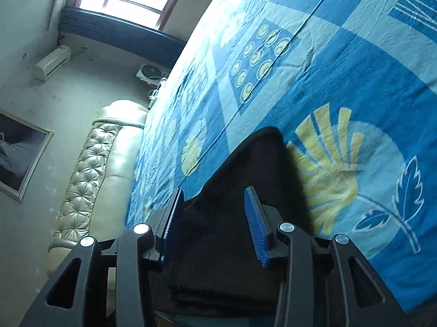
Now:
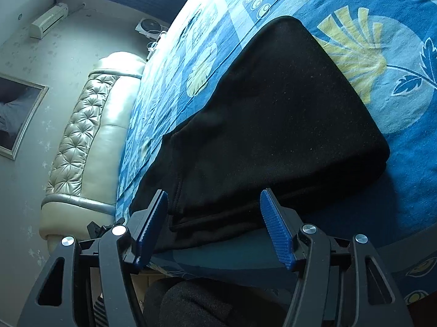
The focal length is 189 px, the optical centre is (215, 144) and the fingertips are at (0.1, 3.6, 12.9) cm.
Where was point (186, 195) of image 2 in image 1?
[181, 276]
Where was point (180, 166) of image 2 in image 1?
[175, 249]
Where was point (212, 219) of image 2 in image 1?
[200, 301]
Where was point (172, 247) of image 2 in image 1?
[174, 312]
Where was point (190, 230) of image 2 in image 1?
[186, 304]
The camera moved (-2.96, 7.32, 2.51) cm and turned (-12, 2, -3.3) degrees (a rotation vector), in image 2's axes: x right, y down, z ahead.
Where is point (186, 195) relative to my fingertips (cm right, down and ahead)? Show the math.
Match in image 1: (181, 276)
Lens distortion: too large to triangulate
Depth ≈ 22.1 cm
Right of the camera ≈ -3.5 cm
Down from the camera ≈ 6.2 cm
From the fingertips = (right, down, depth) − fingertips = (-3.5, 6.2, 22.1) − (0.1, 3.6, 12.9) = (-3.6, 2.6, 9.2) cm
Between the fingers? no
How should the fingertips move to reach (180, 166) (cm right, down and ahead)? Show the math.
Match in image 1: (175, 249)
Lens distortion: too large to triangulate
Depth ≈ 26.0 cm
Right of the camera = (x − centre x) × depth / focal length = (180 − 215) × 26.0 / 189 = -4.8 cm
Down from the camera = (y − centre y) × depth / focal length = (166 − 144) × 26.0 / 189 = 3.0 cm
From the fingertips = (right, down, depth) − fingertips = (-4.8, 3.0, 26.0) − (0.1, 3.6, 12.9) = (-4.9, -0.6, 13.1) cm
Between the fingers? no
